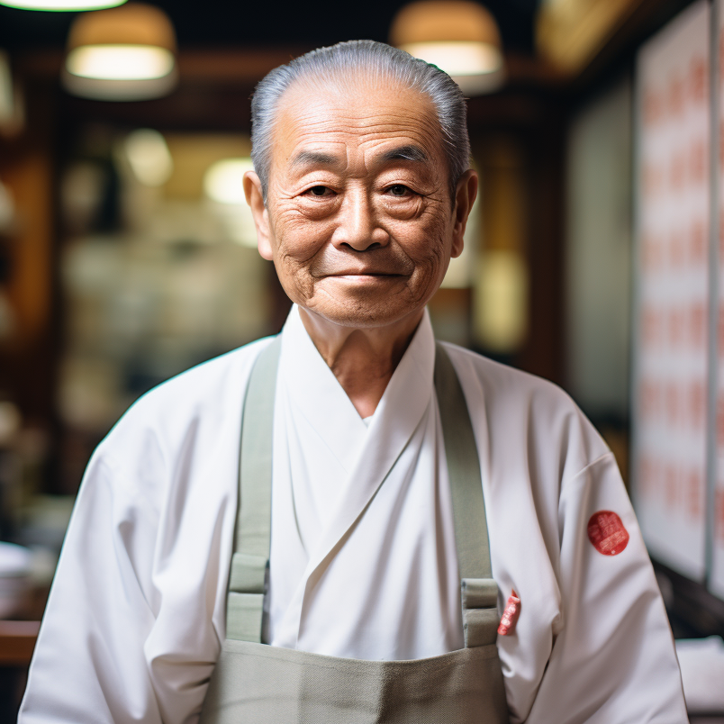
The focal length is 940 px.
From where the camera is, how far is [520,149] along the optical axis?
5.15 metres

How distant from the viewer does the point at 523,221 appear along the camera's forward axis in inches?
203

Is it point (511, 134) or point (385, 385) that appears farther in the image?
point (511, 134)

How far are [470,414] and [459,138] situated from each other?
0.44 m

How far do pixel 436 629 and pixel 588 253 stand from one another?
3.51 metres

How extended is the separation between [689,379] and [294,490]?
6.30 feet

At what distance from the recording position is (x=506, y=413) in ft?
5.10

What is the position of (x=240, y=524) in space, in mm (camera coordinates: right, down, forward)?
(-185, 249, 1440)

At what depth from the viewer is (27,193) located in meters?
4.90

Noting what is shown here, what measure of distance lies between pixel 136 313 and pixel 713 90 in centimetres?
331

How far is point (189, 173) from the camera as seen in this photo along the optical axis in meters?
5.18

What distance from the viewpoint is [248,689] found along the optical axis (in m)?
1.39

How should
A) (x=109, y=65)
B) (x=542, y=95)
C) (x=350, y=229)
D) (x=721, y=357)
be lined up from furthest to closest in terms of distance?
(x=542, y=95)
(x=109, y=65)
(x=721, y=357)
(x=350, y=229)

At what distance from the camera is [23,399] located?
4993 millimetres

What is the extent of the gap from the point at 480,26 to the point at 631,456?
6.16 ft

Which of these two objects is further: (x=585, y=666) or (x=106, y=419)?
(x=106, y=419)

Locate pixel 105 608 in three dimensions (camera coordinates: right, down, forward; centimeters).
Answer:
(-39, 38, 144)

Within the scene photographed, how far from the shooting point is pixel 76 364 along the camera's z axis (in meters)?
5.11

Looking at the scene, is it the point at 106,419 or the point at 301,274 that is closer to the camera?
the point at 301,274

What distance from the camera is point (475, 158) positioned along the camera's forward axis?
507cm

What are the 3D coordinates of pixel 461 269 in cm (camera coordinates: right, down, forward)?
(54, -50, 514)

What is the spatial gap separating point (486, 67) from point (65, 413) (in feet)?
9.29

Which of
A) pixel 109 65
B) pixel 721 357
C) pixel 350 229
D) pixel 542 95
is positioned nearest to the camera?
pixel 350 229
